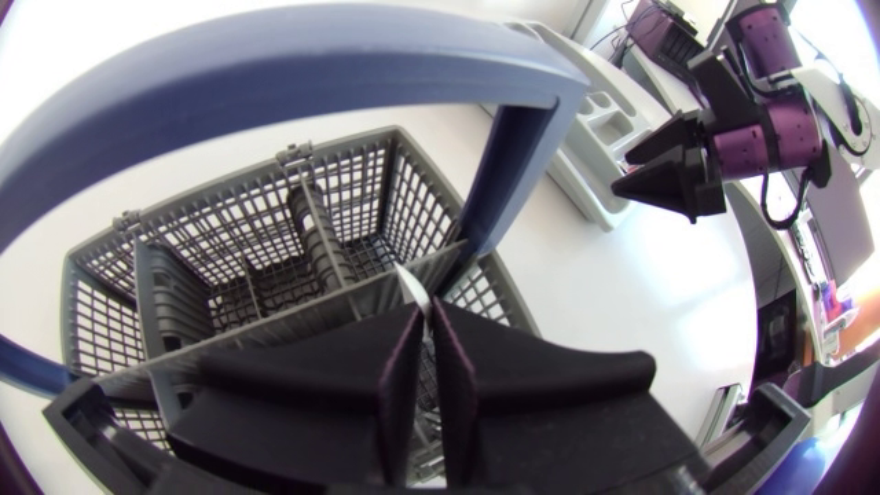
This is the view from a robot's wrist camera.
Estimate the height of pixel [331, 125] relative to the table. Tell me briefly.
Relative to the table, the height of pixel [331, 125] is 0.0 cm.
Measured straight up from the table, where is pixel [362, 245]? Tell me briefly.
Relative to the table, the height of pixel [362, 245] is 3.2 cm.
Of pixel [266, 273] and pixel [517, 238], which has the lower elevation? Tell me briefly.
Of pixel [266, 273] and pixel [517, 238], pixel [517, 238] is lower.
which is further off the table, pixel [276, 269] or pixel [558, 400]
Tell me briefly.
Of pixel [276, 269] and pixel [558, 400], pixel [558, 400] is higher.
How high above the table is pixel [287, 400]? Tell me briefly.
Measured up from the table, pixel [287, 400] is at 18.2 cm.
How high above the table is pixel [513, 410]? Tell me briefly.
Pixel [513, 410] is 18.7 cm above the table.
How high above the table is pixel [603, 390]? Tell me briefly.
Pixel [603, 390] is 19.1 cm above the table.
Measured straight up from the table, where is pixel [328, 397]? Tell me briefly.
Relative to the table, the height of pixel [328, 397] is 18.5 cm.
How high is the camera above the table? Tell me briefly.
The lens's height over the table is 23.0 cm.
